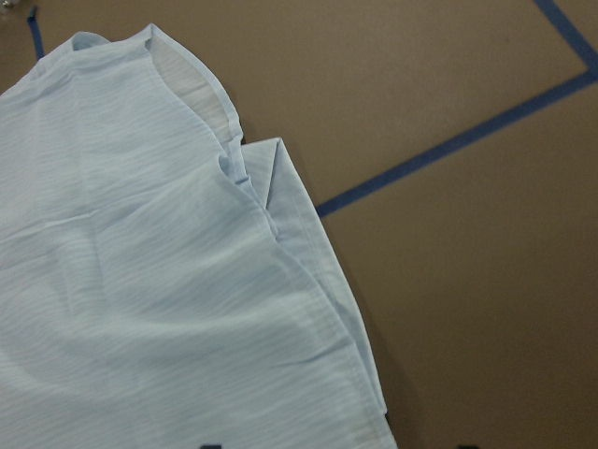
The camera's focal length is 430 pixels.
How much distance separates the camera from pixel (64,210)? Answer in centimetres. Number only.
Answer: 37.5
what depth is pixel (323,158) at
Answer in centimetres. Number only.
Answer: 31.4
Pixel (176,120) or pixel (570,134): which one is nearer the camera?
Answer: pixel (570,134)
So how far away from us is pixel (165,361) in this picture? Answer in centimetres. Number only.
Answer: 30.5
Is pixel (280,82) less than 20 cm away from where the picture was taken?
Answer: No
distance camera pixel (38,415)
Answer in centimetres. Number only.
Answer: 32.7
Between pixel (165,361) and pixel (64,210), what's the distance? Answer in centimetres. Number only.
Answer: 17.0
